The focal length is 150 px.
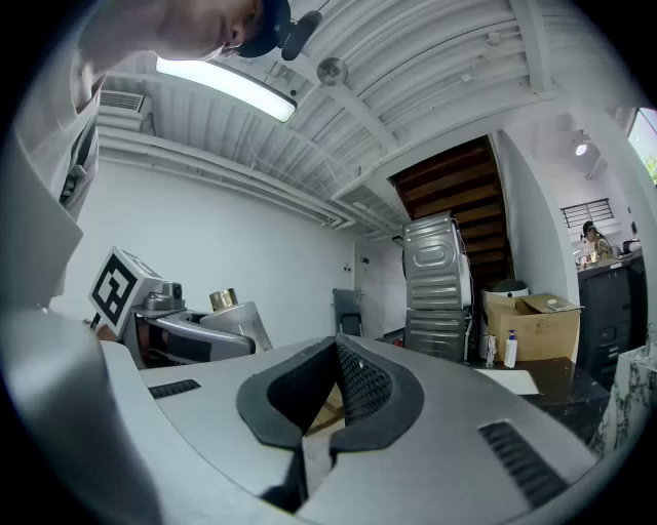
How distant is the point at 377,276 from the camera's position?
3.503 metres

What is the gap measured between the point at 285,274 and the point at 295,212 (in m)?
0.984

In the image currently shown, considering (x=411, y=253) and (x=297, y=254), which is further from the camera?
(x=297, y=254)

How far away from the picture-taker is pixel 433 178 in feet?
5.205

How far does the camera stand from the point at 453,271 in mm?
1045

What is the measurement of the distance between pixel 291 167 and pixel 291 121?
0.669 meters

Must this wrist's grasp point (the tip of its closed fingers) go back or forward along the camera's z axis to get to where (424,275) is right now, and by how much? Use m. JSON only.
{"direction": "forward", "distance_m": 1.113}

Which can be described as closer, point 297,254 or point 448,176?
point 448,176

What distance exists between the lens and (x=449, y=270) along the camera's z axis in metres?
1.071

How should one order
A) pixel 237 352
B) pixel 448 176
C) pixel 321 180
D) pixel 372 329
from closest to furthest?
pixel 237 352, pixel 448 176, pixel 321 180, pixel 372 329

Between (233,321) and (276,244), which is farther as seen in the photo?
(276,244)

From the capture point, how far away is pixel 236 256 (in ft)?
5.437

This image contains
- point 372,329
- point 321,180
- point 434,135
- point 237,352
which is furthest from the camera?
point 372,329

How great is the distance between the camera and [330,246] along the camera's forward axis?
105.86 inches

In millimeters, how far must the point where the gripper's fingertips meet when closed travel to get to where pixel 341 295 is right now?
2396

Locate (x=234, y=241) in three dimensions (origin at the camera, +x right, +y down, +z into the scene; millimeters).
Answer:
(-1196, -229, 1667)

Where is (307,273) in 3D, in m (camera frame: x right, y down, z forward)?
(-0.398, 0.192, 2.285)

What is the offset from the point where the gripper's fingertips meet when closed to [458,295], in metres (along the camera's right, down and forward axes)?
(0.958, 0.218, 0.878)

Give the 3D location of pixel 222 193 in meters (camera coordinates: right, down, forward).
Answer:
(-1.421, -0.856, 1.626)

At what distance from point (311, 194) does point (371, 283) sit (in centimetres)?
216.8

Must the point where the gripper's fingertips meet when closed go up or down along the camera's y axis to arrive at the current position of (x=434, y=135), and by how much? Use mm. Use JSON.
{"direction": "up", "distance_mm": 1185}

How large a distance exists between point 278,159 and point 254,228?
940 mm

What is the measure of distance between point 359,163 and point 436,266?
1497mm

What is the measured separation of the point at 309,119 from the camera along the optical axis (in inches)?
47.12

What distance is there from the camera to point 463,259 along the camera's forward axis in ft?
3.572

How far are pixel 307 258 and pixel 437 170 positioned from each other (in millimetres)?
2097

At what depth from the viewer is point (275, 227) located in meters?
2.069
